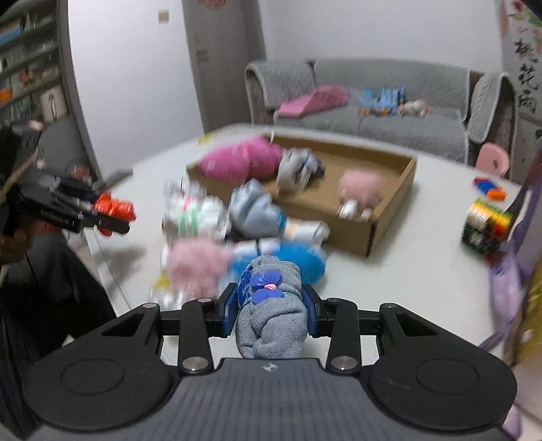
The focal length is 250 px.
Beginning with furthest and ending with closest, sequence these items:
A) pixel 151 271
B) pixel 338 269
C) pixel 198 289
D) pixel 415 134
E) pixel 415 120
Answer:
pixel 415 120, pixel 415 134, pixel 151 271, pixel 338 269, pixel 198 289

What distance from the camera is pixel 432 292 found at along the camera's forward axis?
7.77 inches

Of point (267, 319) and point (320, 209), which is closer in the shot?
point (267, 319)

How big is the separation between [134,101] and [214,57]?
2.631 feet

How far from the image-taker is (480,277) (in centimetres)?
19.4

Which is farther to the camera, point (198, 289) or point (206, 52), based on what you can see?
point (206, 52)

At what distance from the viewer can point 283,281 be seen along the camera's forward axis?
124 millimetres

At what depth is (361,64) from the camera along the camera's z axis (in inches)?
56.19

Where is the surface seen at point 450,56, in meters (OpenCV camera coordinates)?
(1.189, -1.146, 1.022)

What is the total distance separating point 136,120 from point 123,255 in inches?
58.93

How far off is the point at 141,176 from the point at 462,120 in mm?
1646

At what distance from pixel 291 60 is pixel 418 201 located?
68.37 inches

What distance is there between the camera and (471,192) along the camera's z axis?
330mm

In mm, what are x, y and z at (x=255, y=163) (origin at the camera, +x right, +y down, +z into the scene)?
(-23, -107, 390)

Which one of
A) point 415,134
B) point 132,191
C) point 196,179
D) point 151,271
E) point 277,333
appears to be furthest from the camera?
point 415,134

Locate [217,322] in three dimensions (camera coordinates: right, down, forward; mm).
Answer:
(-20, 36, 93)

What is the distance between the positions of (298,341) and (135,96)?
69.99 inches

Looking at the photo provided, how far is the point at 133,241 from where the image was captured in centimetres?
33.5

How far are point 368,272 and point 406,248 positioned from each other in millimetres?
62

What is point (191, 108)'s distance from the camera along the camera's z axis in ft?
5.44

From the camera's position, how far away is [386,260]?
24.3 cm

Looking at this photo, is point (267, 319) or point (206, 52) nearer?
point (267, 319)

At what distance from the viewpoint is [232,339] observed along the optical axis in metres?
0.19
